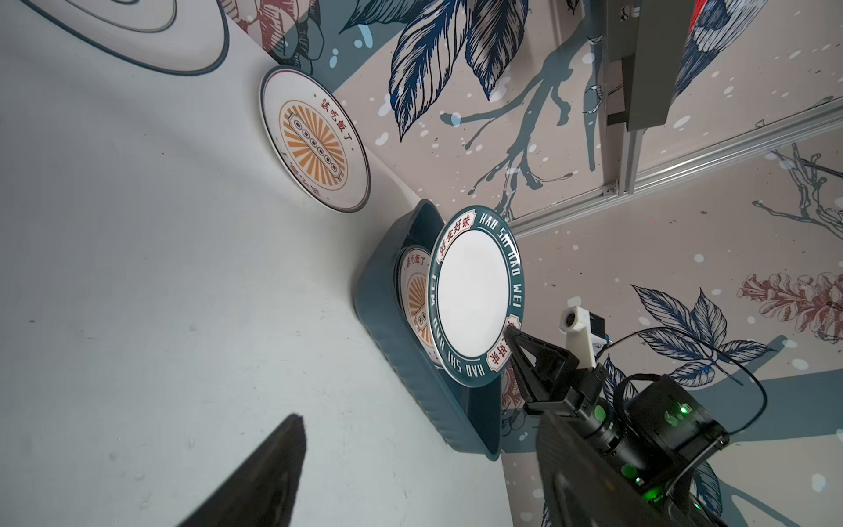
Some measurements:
Give the lateral move that would center the gripper on the teal plastic bin @ (x=387, y=328).
Left by 34 mm.

How far must the end effector move forward until its tips are level with the teal plastic bin @ (x=387, y=328)?
About 214 mm.

Compute the distance along the gripper's forward axis from the finger tips to the green-lettered plate @ (x=474, y=301).
About 219 mm.

Tell me whether the green-lettered plate @ (x=474, y=301) is left or right of the end effector.
Right.

